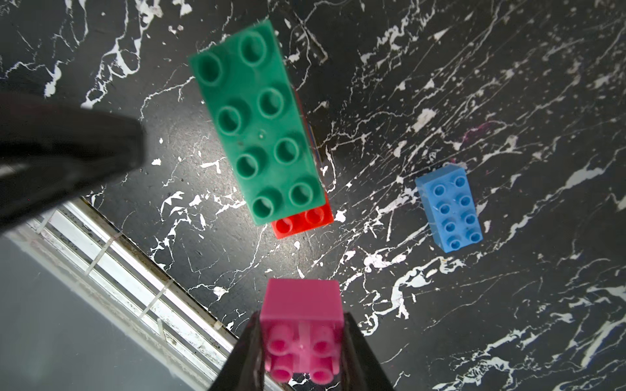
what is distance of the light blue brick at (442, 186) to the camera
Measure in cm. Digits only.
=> 17.3
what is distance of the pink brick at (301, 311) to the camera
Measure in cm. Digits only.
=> 8.2
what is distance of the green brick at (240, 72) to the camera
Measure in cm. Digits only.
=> 7.5
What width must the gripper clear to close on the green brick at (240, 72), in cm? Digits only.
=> 3.1
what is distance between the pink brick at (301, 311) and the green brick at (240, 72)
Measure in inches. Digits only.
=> 3.3
